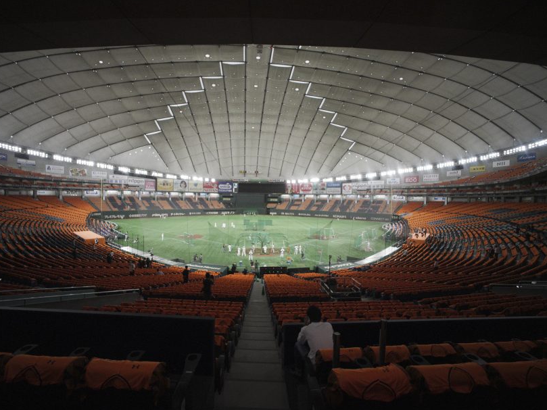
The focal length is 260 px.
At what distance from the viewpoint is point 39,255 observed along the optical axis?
15.1 m

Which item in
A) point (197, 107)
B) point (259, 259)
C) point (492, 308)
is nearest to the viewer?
point (492, 308)

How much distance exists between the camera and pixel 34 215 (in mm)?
29377

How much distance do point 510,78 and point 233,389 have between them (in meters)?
36.5

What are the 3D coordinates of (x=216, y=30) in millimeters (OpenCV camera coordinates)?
(-1054, -3162, 4683)

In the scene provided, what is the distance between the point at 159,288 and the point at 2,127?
134 feet

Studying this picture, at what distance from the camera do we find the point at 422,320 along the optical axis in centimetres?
377

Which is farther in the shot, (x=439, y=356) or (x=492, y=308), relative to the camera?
(x=492, y=308)

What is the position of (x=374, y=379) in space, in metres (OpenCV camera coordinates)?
(0.74, 1.30, 1.99)

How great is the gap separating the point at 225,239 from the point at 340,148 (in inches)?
1350

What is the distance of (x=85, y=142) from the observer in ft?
144

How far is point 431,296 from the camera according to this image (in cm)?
997

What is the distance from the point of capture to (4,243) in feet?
51.3

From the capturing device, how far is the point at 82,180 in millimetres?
48050

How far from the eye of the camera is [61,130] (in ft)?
125

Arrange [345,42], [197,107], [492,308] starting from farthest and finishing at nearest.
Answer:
[197,107]
[492,308]
[345,42]

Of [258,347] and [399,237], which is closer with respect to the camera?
[258,347]

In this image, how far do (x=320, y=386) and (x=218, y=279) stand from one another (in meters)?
13.7

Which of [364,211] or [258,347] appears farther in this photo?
[364,211]

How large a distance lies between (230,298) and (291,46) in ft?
86.4

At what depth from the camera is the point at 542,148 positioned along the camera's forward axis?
33447 mm

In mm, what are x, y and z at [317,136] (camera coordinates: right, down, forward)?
(8432, -13432, 51996)

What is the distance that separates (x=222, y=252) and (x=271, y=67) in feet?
75.6
